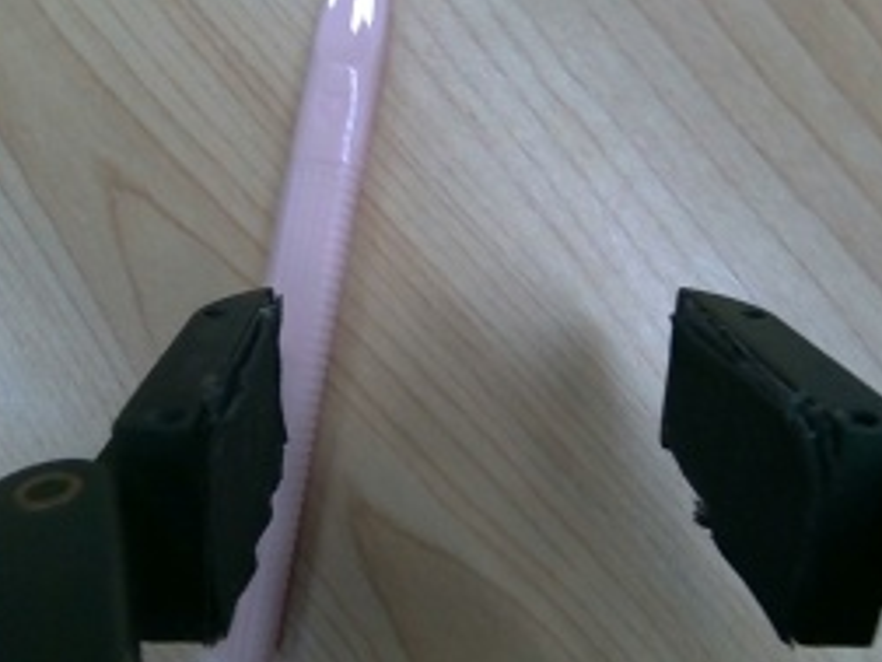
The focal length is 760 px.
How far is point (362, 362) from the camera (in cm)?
13.2
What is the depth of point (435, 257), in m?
0.13
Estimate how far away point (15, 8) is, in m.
0.14
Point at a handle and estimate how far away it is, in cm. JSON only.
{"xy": [323, 180], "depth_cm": 12.4}
